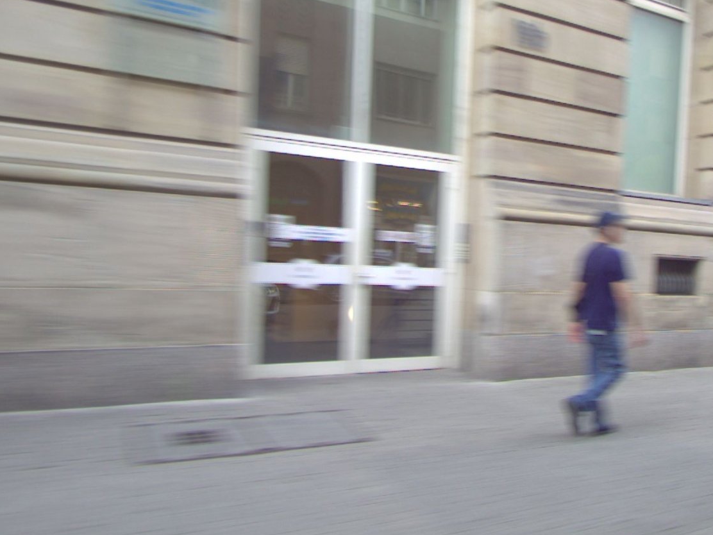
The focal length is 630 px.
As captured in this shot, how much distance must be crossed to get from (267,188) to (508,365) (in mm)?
7230

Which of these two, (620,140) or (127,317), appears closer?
(127,317)

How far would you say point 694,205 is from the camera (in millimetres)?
8121

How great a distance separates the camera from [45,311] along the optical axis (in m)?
5.28

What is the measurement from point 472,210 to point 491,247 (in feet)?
1.82

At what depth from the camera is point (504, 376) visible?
6765 millimetres

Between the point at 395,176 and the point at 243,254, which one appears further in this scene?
the point at 395,176

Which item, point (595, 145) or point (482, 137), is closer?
point (482, 137)

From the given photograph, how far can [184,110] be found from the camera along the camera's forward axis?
229 inches

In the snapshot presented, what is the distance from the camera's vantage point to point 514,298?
6881mm

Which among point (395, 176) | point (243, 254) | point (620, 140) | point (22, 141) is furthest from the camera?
point (395, 176)

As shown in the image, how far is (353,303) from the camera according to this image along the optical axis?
700 cm

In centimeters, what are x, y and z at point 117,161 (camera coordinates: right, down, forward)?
(-189, -81, 548)

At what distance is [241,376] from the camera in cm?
650

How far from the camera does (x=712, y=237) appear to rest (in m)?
8.03

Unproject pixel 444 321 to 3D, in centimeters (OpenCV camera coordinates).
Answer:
(105, 62, 740)

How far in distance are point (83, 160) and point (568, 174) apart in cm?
512

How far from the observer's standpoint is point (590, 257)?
464cm

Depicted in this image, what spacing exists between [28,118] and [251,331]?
2.56 m

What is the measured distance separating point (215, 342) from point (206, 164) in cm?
150

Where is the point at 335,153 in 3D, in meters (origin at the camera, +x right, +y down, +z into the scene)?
(-0.19, -1.16, 6.83)

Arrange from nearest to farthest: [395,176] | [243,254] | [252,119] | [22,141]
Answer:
[22,141] < [243,254] < [252,119] < [395,176]

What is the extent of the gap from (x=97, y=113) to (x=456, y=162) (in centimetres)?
372
